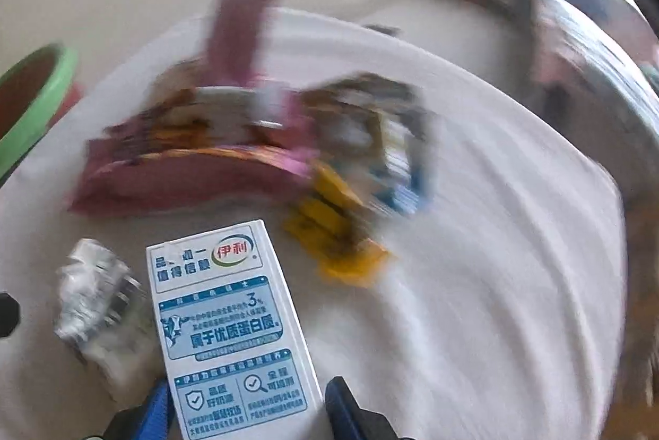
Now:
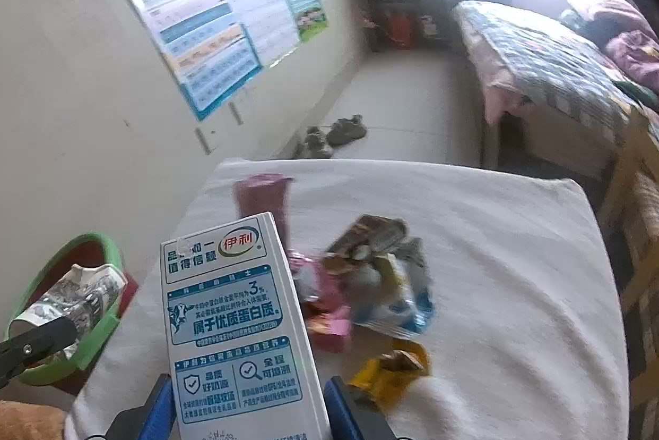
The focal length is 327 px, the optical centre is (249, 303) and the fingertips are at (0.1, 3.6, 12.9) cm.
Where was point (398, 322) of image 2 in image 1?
[374, 190]
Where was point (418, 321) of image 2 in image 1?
[399, 200]
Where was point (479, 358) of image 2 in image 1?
[465, 288]
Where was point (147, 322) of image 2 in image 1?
[75, 135]
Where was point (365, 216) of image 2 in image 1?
[369, 73]
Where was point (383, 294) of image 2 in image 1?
[366, 156]
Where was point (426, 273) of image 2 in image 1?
[427, 151]
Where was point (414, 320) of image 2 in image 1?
[394, 196]
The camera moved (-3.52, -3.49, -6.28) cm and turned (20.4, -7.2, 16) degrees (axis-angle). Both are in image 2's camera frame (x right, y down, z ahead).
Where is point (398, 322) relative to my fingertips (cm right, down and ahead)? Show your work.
In image 1: (374, 190)
Lens distortion: too large to triangulate
Depth by eye ≈ 21.9 cm
Right of the camera ≈ 10.8 cm
Down from the camera ≈ 1.4 cm
Offset = (right, down, depth) − fingertips = (10.8, 1.4, 21.9) − (0.1, 3.6, 12.9) = (10.7, -2.2, 9.0) cm
Between the fingers? no
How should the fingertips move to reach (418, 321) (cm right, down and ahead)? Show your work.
In image 1: (399, 200)
Lens distortion: too large to triangulate
Depth by eye ≈ 21.1 cm
Right of the camera ≈ 12.1 cm
Down from the camera ≈ 1.3 cm
Offset = (right, down, depth) − fingertips = (12.1, 1.3, 21.1) − (0.1, 3.6, 12.9) = (12.0, -2.3, 8.2) cm
Between the fingers? no
